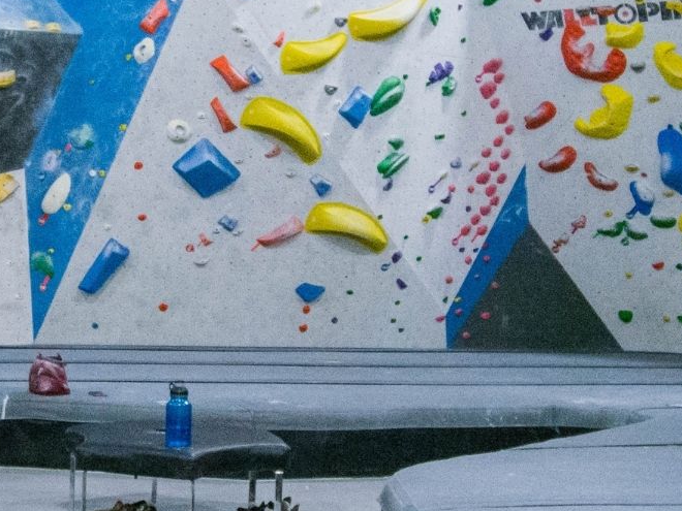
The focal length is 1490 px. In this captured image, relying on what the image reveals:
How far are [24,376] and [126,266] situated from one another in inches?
77.6

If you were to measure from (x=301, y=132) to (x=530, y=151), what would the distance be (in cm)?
149

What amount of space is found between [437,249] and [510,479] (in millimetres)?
4901

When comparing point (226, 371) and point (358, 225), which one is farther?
point (358, 225)

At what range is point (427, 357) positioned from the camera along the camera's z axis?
886 cm

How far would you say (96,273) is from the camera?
887cm

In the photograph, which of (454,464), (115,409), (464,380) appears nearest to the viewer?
(454,464)

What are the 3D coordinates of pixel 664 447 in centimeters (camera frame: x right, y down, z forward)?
(115, 68, 550)

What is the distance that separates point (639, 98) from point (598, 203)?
704mm

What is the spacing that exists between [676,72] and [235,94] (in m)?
2.68

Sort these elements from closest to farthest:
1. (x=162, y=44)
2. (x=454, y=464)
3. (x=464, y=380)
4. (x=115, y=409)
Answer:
(x=454, y=464)
(x=115, y=409)
(x=464, y=380)
(x=162, y=44)

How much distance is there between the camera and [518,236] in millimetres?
9605

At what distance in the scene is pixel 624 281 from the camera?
31.7 ft

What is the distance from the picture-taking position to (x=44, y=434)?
6499 millimetres

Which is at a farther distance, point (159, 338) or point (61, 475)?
point (159, 338)

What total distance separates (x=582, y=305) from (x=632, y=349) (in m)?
0.43

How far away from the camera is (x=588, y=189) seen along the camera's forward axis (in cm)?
953

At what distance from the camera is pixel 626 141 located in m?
9.39

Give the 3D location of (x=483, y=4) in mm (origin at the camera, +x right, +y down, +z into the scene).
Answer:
(863, -1548, 9265)

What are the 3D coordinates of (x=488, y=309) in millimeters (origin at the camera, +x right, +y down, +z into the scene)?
(924, 339, 9658)

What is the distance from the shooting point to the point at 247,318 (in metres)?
9.21

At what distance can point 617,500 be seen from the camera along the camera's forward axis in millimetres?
4399

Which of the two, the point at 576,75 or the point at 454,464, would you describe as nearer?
the point at 454,464
